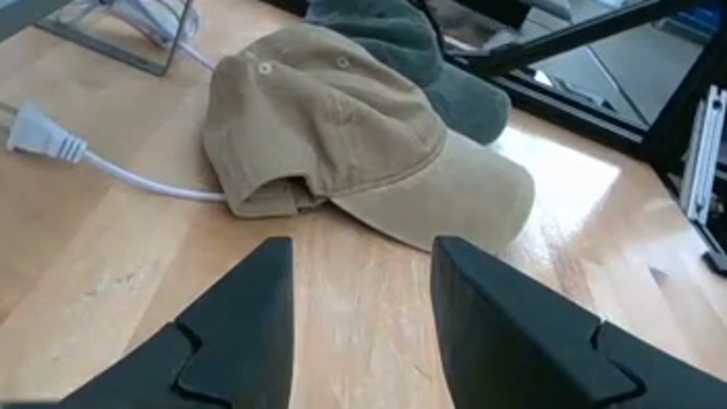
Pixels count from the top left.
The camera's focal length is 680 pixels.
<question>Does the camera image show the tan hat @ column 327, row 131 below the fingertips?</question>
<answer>no</answer>
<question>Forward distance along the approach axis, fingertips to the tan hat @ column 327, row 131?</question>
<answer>26.4cm</answer>
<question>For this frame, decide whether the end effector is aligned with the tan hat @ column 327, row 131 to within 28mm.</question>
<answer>no</answer>
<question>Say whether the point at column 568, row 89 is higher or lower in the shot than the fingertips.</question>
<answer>higher</answer>
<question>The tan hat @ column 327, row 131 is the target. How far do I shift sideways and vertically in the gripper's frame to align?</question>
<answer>0.5cm to the right, 6.9cm down</answer>
